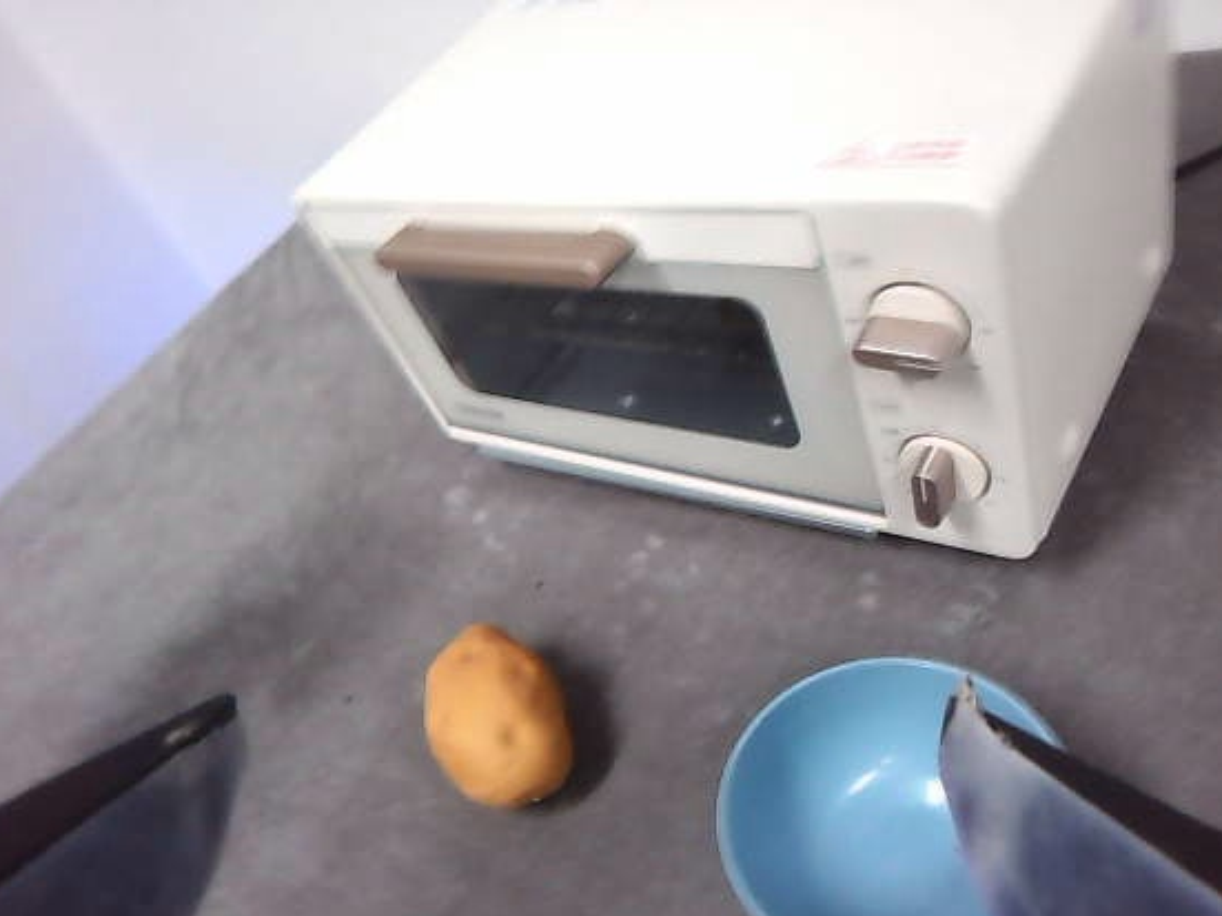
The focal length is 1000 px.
Width-wise, the potato comes in at 0.067 metres.
The bowl appears at a camera distance of 0.389 metres.
Between the potato and the oven, the lens is nearest to the oven.
